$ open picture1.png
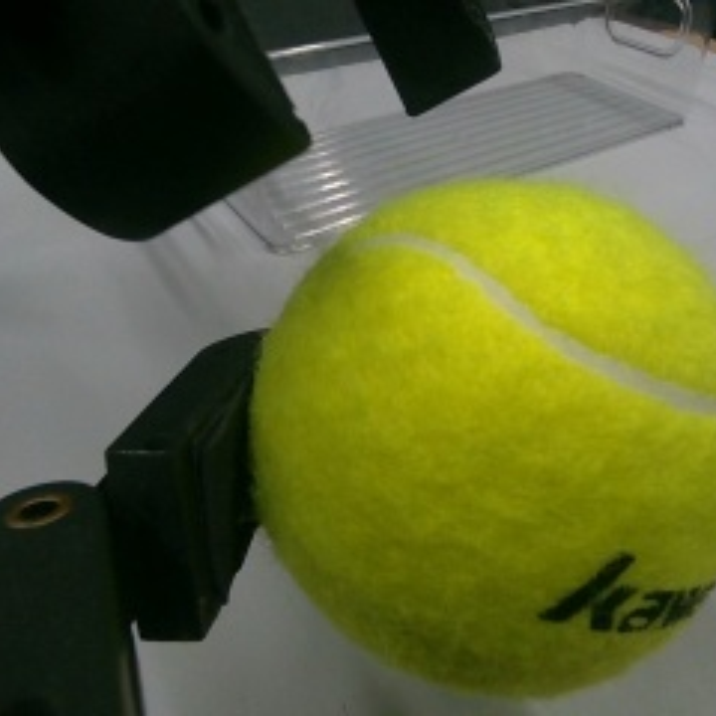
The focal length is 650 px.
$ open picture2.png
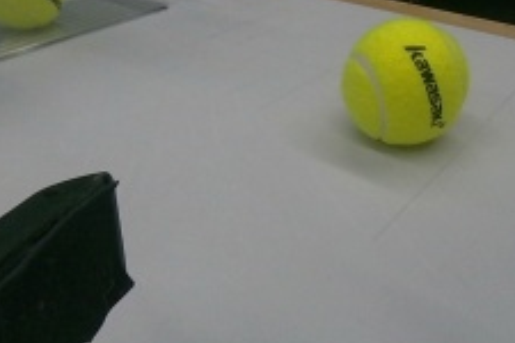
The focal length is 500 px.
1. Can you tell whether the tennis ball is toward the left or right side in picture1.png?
Right
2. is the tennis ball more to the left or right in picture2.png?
Right
